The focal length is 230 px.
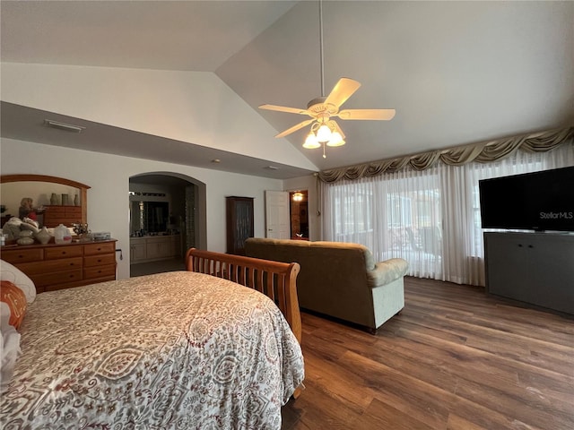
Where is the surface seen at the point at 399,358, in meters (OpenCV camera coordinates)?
(0.96, 1.23, 1.94)

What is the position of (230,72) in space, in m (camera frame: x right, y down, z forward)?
(-0.86, -2.15, 3.42)

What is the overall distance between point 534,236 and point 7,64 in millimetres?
5839

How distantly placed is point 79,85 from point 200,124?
4.38ft

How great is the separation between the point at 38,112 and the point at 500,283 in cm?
578

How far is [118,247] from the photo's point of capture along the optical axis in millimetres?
3713

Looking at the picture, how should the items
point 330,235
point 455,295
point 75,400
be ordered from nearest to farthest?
point 75,400 → point 455,295 → point 330,235

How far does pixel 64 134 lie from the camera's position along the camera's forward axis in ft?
9.32

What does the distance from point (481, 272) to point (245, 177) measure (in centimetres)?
499

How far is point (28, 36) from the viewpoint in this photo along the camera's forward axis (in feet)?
5.89

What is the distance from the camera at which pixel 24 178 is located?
297cm

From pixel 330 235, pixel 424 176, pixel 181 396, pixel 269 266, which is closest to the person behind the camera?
pixel 181 396

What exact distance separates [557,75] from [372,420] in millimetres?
3870

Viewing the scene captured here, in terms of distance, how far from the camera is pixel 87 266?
2998 mm

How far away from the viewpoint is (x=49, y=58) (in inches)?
84.1

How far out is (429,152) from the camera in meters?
4.14

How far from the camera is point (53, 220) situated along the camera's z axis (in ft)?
10.4

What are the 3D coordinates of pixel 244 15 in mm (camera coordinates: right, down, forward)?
(-435, -2038, 2322)

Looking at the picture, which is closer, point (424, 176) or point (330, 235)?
point (424, 176)

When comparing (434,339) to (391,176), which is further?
(391,176)

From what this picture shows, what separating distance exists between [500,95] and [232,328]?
13.2 feet

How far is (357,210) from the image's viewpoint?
5.23 meters
